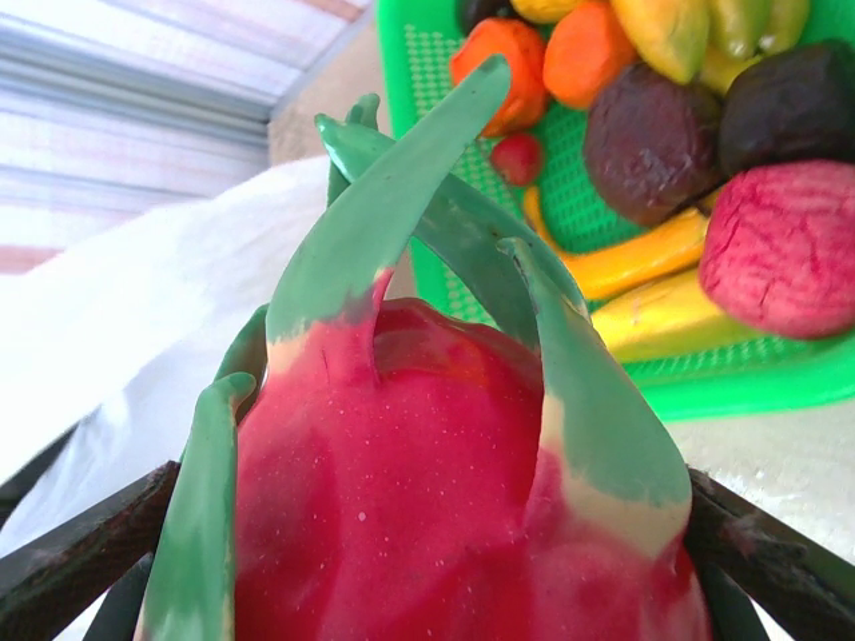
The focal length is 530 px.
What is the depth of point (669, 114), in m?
0.254
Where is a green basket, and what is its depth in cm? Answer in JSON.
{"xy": [764, 374], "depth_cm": 19.9}
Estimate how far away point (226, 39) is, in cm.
67.6
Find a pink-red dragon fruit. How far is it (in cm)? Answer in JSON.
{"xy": [452, 480], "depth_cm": 7.4}
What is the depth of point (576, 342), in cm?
8.1
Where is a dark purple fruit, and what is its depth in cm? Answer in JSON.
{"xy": [651, 136], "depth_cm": 25.7}
